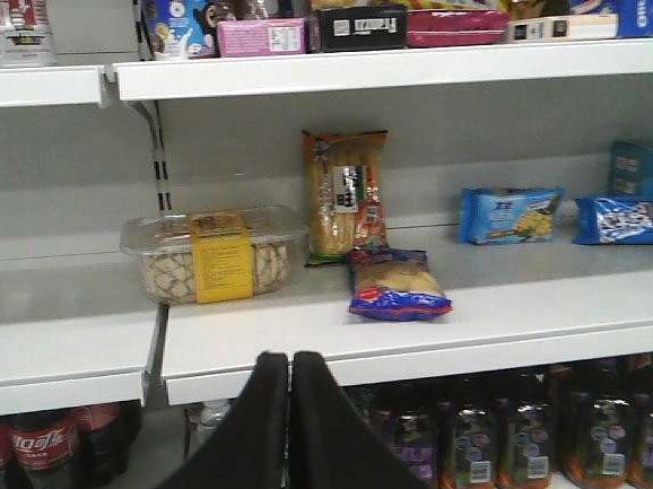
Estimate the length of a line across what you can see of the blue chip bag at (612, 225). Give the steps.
Actual span ≈ 7.1 cm
Opposite edges: (612, 197), (612, 243)
Span in the image = 243 − 197 = 46 px
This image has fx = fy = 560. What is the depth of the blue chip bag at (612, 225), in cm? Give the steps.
Depth = focal length × actual span ÷ span in the image = 560 × 7.1 ÷ 46 = 86.4 cm
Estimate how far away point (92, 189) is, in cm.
86.1
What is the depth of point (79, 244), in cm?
88.6
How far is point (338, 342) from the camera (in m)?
0.615
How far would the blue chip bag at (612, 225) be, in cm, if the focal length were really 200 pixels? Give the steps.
Depth = focal length × actual span ÷ span in the image = 200 × 7.1 ÷ 46 = 30.9 cm
